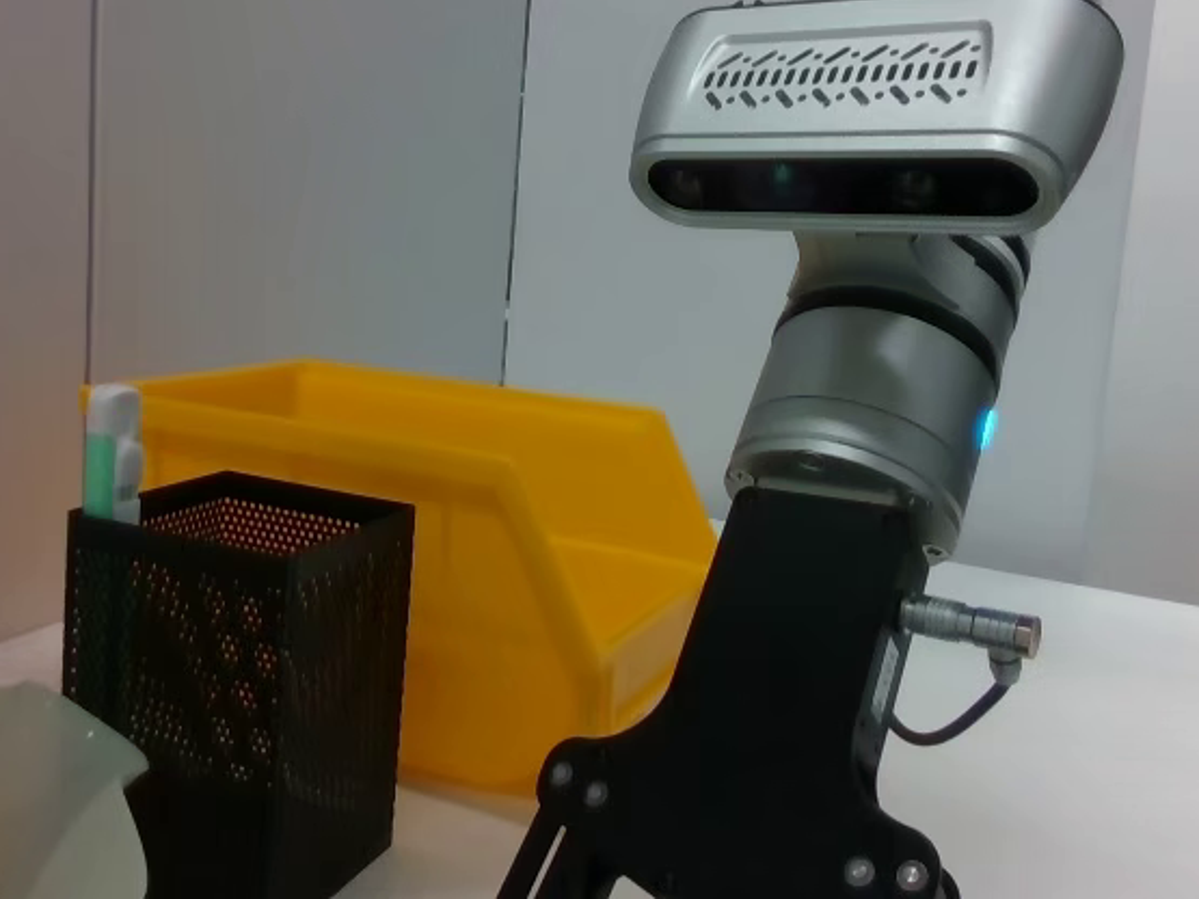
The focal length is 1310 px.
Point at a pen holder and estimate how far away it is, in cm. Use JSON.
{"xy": [240, 660], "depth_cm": 35.1}
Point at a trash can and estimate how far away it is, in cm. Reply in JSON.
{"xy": [500, 530], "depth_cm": 43.1}
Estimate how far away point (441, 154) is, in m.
0.818
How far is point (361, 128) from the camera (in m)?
0.740
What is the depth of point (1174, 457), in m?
2.307
